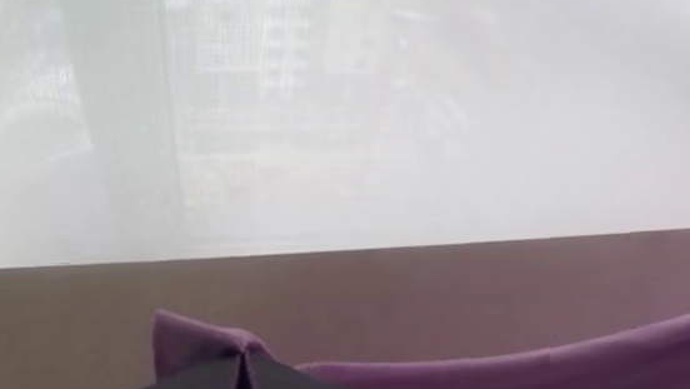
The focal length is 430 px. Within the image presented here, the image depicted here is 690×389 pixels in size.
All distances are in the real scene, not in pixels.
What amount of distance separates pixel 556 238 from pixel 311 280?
0.518ft

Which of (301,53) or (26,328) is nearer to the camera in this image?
(26,328)

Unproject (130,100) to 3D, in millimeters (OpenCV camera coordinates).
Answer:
(-156, -75, 290)

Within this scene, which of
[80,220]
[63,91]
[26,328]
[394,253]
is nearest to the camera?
[26,328]

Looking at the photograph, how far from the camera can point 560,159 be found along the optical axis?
434 millimetres

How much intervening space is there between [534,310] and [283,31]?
0.788 feet

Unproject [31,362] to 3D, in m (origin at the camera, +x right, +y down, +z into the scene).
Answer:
(-0.124, 0.066, 0.130)

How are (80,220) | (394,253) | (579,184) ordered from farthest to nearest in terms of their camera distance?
(579,184) > (80,220) > (394,253)

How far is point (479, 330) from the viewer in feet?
0.61

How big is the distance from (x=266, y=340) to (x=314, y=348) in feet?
0.06

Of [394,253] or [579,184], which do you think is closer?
[394,253]

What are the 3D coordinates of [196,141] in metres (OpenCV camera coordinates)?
(-0.115, -0.043, 0.325)

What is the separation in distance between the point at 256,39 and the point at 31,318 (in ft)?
0.77

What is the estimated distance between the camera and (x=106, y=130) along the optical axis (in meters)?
0.30

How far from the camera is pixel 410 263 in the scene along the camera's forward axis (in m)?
0.21

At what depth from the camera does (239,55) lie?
296 millimetres

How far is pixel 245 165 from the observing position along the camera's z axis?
0.35 m

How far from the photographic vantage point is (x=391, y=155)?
379mm

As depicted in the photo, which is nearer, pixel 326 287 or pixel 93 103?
pixel 326 287

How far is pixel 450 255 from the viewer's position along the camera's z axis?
0.709 ft

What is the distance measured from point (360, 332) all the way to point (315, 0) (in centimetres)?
22.6

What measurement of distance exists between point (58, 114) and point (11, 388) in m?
0.23

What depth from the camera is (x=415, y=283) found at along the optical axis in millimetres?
199
